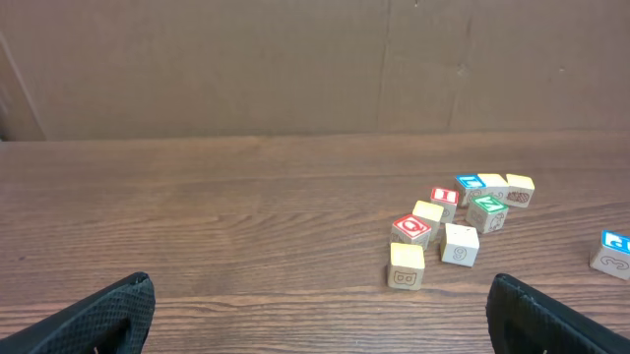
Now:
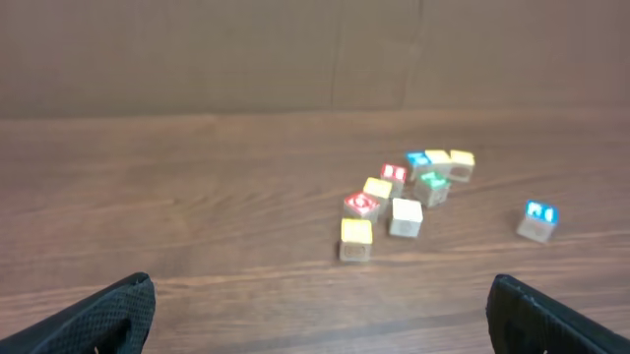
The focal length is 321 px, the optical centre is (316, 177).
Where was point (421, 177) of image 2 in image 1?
[475, 201]
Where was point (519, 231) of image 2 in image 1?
[593, 264]
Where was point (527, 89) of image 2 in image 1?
[589, 110]
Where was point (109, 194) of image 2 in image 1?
[160, 209]
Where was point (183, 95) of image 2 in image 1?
[231, 117]
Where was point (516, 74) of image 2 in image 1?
[576, 94]
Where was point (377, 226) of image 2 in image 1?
[428, 252]
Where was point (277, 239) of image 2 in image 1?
[321, 261]
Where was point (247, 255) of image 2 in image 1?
[291, 276]
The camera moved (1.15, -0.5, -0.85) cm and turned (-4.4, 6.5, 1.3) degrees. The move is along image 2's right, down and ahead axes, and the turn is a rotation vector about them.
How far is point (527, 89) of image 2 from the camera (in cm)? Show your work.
Same point in image 1: (589, 110)
Lens distortion: small
With the camera's turn undone = (589, 110) rotated by (4.4, -6.5, -1.3) degrees = (534, 85)
Disparity in x = 534 - 527 = 7 px, too small to triangulate
Depth ≈ 69.2 cm
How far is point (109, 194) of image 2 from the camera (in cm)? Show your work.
Same point in image 1: (160, 209)
Lens distortion: small
With the camera's turn undone = (160, 209) rotated by (4.4, -6.5, -1.3) degrees = (114, 190)
Disparity in x = 114 - 109 = 5 px, too small to triangulate
Depth ≈ 39.5 cm
